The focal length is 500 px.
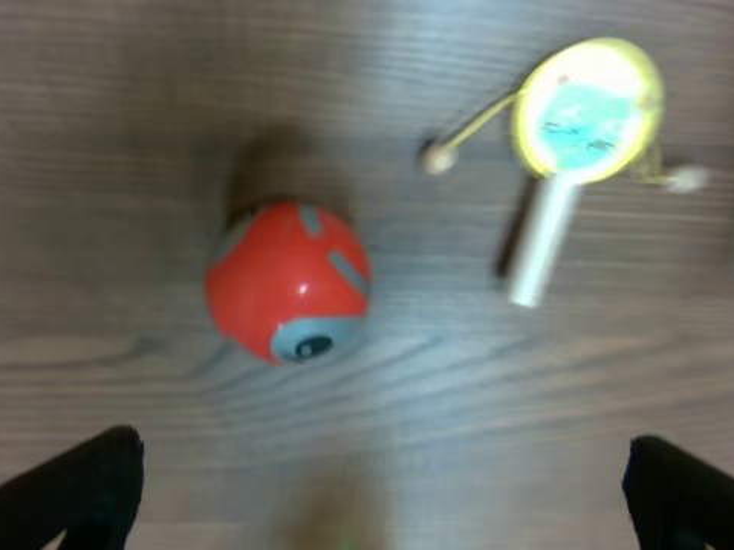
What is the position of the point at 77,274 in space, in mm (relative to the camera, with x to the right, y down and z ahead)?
(-120, 0, 210)

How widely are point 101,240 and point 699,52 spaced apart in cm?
24.1

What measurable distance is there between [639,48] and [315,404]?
203mm

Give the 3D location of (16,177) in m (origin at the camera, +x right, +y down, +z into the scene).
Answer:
(-0.133, -0.037, 0.192)

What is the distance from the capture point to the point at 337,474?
0.265 metres

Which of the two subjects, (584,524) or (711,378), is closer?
(711,378)

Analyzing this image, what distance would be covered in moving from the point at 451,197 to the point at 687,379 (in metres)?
0.161

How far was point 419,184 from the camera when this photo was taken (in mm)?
197

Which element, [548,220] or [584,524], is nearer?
[548,220]

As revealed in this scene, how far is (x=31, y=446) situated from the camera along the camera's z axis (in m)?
0.250

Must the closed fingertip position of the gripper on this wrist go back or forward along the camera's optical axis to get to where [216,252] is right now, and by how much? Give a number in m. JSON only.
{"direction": "forward", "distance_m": 0.073}

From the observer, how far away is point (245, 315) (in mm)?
159

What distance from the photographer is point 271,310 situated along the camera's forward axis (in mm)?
156

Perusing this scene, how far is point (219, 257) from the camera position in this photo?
0.164 metres

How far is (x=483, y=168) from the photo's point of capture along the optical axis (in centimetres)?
19.5

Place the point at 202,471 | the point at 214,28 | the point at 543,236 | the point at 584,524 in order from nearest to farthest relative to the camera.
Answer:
the point at 214,28 → the point at 543,236 → the point at 202,471 → the point at 584,524

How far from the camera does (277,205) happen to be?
6.72 inches

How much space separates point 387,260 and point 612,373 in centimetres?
13.0

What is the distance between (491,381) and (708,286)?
0.358 feet

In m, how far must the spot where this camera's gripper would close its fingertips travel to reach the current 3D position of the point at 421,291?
0.128

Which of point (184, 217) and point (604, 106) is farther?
point (184, 217)

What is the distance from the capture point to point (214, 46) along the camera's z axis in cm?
17.4

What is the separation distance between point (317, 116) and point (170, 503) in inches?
8.65

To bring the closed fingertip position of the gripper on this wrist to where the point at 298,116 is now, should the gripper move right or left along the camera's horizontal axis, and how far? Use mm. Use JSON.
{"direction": "left", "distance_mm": 28}

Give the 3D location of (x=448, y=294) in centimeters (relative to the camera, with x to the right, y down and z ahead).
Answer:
(3.6, 0.8, 21.9)

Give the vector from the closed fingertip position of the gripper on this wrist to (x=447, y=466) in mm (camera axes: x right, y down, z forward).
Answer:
(40, 70, 170)

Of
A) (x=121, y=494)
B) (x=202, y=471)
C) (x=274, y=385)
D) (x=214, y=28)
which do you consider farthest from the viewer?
(x=202, y=471)
